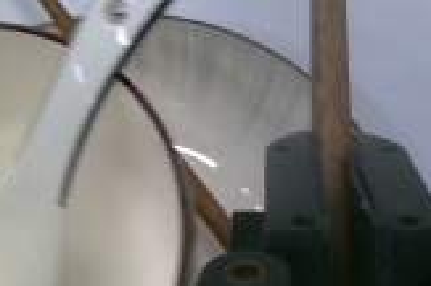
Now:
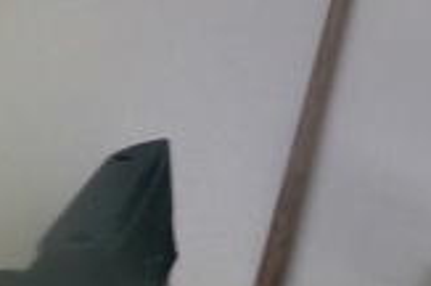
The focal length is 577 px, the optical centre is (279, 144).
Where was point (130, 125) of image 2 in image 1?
out of view
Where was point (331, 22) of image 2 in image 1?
out of view
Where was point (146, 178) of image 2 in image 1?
on the gripper
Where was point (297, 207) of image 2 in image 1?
out of view
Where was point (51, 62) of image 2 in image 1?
out of view
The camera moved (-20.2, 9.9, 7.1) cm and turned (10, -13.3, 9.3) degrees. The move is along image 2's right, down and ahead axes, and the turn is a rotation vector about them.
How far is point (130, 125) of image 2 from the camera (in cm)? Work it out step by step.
Match in image 1: out of view, so can't triangulate
Depth ≈ 19.4 cm
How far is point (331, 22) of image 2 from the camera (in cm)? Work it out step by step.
Match in image 1: out of view, so can't triangulate
Depth ≈ 18.9 cm
